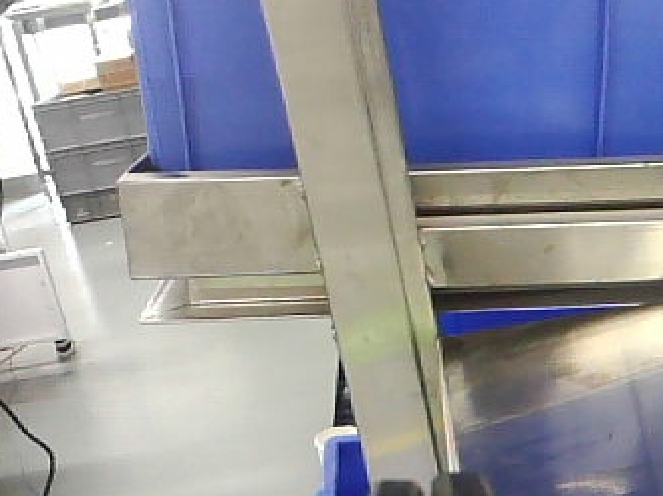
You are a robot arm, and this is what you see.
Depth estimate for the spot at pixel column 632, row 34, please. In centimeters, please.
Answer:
65.1 cm
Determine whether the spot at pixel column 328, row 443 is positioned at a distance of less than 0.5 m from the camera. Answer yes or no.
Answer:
No
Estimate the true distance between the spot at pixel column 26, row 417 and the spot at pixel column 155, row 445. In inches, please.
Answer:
19.7 in
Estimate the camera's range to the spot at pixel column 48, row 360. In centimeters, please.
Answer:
315.8 cm
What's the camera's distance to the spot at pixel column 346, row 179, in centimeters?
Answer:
63.3 cm
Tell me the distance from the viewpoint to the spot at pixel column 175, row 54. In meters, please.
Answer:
0.685 m
